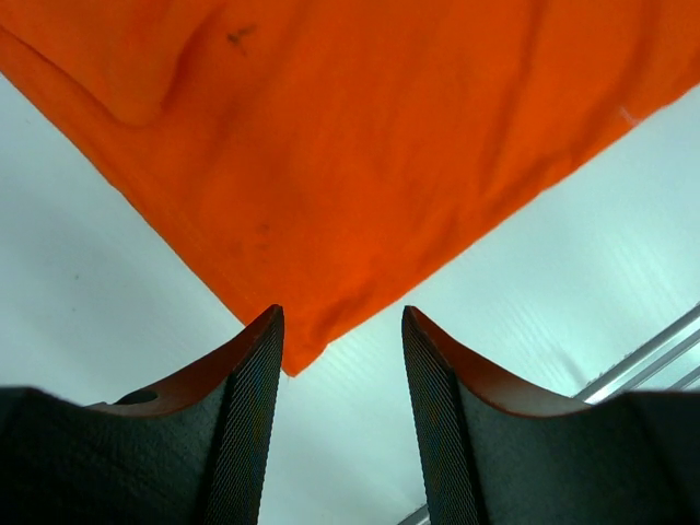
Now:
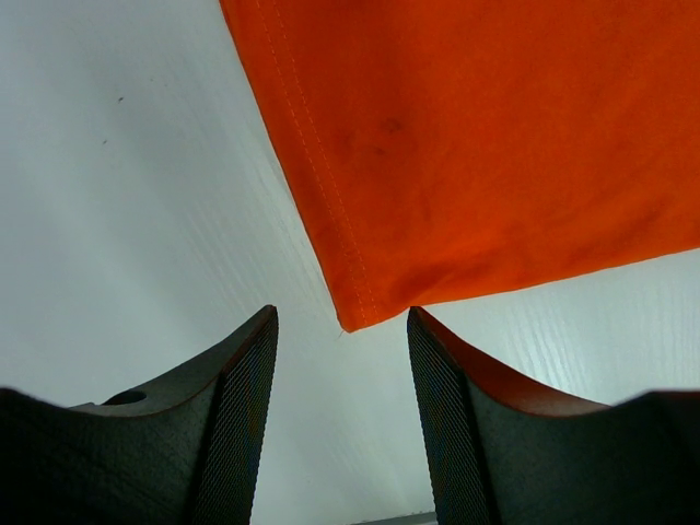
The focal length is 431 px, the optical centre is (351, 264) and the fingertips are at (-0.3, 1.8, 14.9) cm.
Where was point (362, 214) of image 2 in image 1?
[269, 292]
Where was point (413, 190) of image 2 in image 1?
[296, 263]
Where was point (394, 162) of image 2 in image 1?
[275, 250]
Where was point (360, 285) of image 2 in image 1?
[288, 340]
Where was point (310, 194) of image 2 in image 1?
[228, 292]
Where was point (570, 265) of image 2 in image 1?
[418, 273]
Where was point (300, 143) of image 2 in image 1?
[209, 262]
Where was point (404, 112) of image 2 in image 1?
[267, 217]
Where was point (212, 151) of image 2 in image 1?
[152, 289]
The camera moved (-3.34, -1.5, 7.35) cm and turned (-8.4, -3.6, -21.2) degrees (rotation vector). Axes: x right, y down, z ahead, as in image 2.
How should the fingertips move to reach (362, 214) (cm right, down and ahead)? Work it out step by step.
Same point in image 1: (269, 292)
Lens distortion: small
With the camera's turn undone = (269, 292) rotated by (8.4, 3.6, 21.2) degrees = (303, 204)
Shift in x = 303 - 362 = -59 px
Pixels from centre = 303 - 351 = -48 px
Depth = (focal length × move right - pixels from centre × move ahead) / shift = (431 × (-3.34) - (-48) × 7.35) / (-59) = (-1439.54 - (-352.8)) / (-59) = -1086.74 / (-59) = 18.4 cm
Right of the camera = (x - centre x) × depth / focal length = (362 - 351) × 18.4 / 431 = 0.5 cm
Down from the camera = (y - centre y) × depth / focal length = (214 - 264) × 18.4 / 431 = -2.1 cm
From the fingertips = (right, down, depth) - fingertips = (0.5, -2.1, 18.4) - (-0.3, 1.8, 14.9) = (0.8, -3.9, 3.5) cm
Would closing now pinch that exact spot? no
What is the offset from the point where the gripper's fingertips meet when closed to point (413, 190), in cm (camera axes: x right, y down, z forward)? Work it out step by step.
Same point in image 1: (296, 263)
Lens distortion: small
With the camera's turn undone = (296, 263) rotated by (8.4, 3.6, 21.2) degrees = (338, 186)
Shift in x = 338 - 413 = -75 px
Pixels from centre = 338 - 351 = -13 px
Depth = (focal length × move right - pixels from centre × move ahead) / shift = (431 × (-3.34) - (-13) × 7.35) / (-75) = (-1439.54 - (-95.55)) / (-75) = -1343.99 / (-75) = 17.9 cm
Right of the camera = (x - centre x) × depth / focal length = (413 - 351) × 17.9 / 431 = 2.6 cm
Down from the camera = (y - centre y) × depth / focal length = (190 - 264) × 17.9 / 431 = -3.1 cm
From the fingertips = (right, down, depth) - fingertips = (2.6, -3.1, 17.9) - (-0.3, 1.8, 14.9) = (2.9, -4.9, 3.0) cm
Would closing now pinch that exact spot? no
